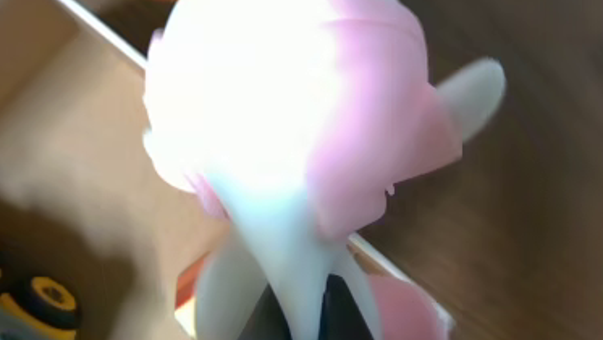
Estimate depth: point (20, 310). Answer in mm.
219 mm
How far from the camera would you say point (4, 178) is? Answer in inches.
9.7 in
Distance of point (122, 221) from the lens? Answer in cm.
25.8 cm
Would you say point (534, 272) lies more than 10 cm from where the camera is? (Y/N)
Y
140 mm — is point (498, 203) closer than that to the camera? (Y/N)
N
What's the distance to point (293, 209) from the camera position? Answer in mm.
82 mm
